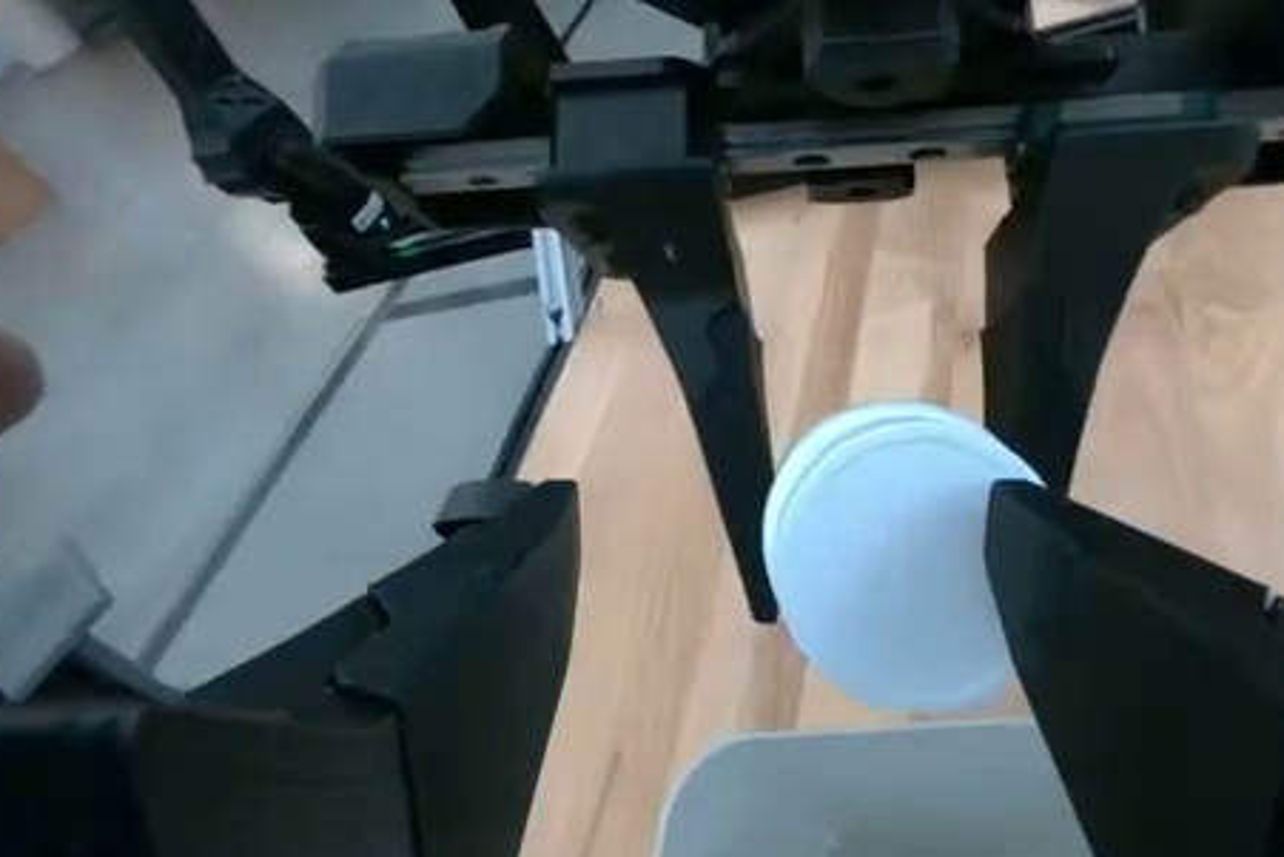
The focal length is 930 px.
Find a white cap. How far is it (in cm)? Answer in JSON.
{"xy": [878, 496], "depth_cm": 11.5}
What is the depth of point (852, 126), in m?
0.158
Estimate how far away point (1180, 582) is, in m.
0.076
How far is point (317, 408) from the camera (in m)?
2.424
